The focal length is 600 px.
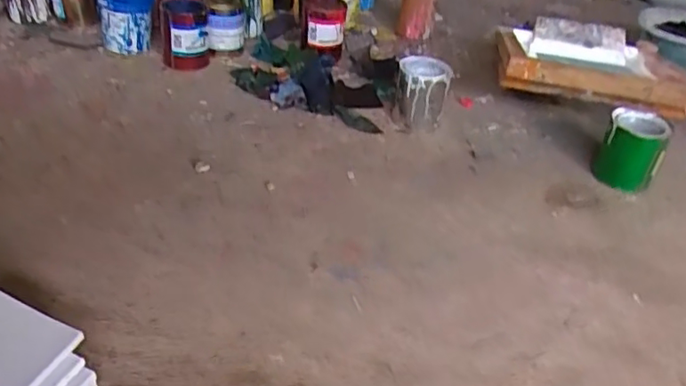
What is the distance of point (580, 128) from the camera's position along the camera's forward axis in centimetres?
133.2

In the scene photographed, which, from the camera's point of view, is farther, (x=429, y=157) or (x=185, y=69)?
(x=185, y=69)

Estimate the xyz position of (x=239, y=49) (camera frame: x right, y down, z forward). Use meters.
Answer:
(-0.240, -0.334, 1.386)

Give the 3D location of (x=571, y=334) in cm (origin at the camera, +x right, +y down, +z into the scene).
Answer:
(32.1, 19.9, 84.1)

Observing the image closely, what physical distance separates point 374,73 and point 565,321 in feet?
2.698

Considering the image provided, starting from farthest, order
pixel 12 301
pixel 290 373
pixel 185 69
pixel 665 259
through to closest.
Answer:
pixel 185 69 > pixel 665 259 > pixel 290 373 > pixel 12 301

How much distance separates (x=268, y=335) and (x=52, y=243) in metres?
0.377

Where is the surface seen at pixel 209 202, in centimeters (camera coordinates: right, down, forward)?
(-22.7, 1.6, 101.4)

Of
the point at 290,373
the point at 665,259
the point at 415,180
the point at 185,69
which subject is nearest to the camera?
the point at 290,373

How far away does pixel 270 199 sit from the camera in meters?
1.047

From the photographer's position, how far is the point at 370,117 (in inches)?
49.40

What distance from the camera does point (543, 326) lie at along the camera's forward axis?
851mm

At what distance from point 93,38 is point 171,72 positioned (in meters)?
0.210

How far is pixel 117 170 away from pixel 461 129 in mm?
683

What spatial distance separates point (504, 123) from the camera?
1.289m

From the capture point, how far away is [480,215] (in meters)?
1.078

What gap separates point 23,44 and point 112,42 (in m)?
0.189

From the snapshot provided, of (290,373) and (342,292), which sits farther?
(342,292)

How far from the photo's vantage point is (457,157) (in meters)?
1.187

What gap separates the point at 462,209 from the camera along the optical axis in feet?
3.575

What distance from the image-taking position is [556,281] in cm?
93.8

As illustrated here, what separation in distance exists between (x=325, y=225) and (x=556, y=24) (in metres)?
0.772

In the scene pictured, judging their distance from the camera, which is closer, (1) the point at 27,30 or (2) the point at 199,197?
(2) the point at 199,197
